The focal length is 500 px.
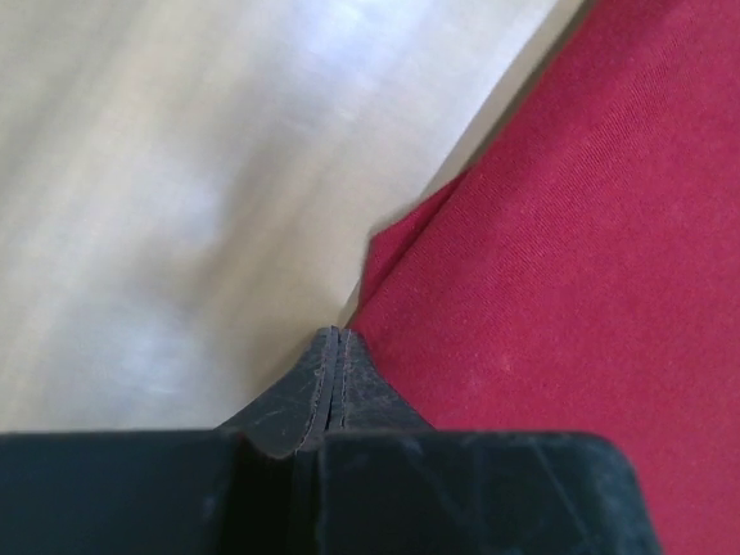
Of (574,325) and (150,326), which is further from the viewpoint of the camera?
(574,325)

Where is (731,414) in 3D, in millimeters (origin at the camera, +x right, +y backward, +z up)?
(134, -186, -51)

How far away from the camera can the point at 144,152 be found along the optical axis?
13.6 centimetres

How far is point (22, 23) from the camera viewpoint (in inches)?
4.93

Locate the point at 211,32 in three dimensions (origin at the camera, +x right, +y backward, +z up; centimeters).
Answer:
(-4.2, -13.4, 6.5)

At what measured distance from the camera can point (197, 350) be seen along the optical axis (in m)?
0.148

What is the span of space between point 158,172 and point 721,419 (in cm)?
21.1

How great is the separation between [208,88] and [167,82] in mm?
11

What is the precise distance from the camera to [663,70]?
15.0cm

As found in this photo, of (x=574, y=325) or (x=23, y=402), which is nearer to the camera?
(x=23, y=402)

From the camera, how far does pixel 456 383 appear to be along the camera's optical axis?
15.8 cm

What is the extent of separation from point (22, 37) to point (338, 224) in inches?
3.71

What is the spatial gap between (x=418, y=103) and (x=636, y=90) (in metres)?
0.065

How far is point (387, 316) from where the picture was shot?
15.4 centimetres

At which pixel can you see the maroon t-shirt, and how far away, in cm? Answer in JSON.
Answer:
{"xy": [590, 289], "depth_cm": 16.4}

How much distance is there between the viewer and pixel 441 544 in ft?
0.097

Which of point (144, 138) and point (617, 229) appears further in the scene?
point (617, 229)

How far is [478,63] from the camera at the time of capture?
148 millimetres
